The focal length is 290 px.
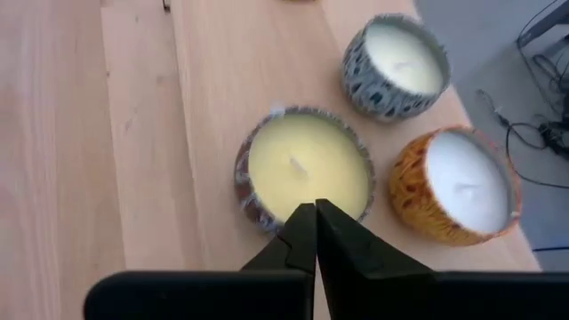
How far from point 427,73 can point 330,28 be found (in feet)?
0.251

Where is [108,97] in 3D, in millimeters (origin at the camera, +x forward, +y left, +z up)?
(297, 185, 68)

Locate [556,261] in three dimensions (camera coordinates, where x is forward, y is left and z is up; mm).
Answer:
(1434, -1362, -502)

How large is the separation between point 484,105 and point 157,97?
199.9cm

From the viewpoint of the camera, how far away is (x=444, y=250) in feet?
0.532

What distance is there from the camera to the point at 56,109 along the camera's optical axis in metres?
0.279

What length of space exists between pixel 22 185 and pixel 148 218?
0.358 feet

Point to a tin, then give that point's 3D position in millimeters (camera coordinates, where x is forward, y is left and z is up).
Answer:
(306, 169), at (129, -9, -3)

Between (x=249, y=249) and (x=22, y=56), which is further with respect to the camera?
(x=22, y=56)

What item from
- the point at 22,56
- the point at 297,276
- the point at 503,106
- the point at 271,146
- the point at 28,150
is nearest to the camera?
the point at 297,276

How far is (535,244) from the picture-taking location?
1.446 m

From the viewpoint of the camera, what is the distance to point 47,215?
0.245 m

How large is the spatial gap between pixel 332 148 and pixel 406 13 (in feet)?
0.563

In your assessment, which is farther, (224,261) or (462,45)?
(462,45)

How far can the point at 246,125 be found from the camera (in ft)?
0.523

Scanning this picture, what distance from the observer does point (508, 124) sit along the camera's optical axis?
1739 mm

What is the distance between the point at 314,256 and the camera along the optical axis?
6.3 centimetres

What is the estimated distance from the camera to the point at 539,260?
140.9cm
